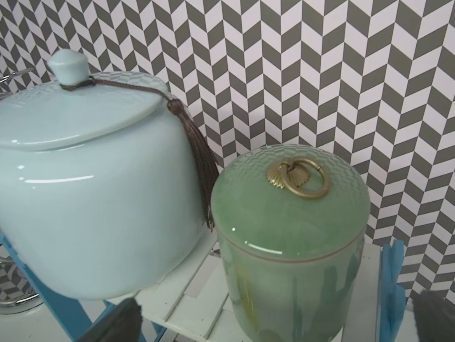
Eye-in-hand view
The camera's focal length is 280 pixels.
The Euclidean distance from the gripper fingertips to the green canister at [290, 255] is 23 mm.
